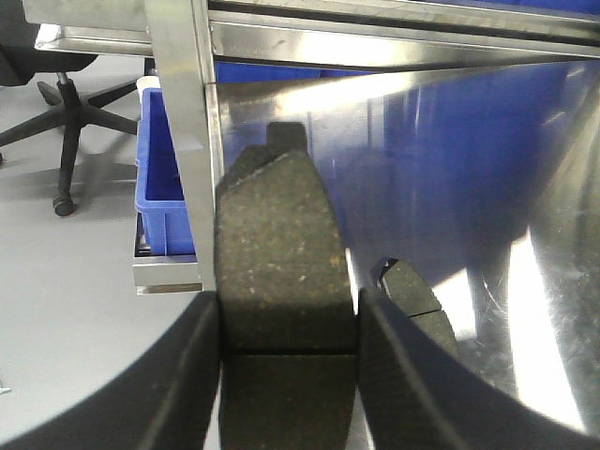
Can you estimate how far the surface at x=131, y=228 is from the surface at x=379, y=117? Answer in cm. 102.5
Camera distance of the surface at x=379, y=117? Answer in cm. 51.4
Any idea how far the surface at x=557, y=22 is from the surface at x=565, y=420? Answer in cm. 53.3
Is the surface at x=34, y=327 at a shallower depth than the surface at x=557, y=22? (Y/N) N
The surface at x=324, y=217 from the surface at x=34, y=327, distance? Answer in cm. 124.0
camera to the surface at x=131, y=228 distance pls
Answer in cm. 135.4
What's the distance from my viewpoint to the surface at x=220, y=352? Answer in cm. 10.8
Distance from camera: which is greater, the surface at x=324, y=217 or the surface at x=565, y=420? surface at x=565, y=420
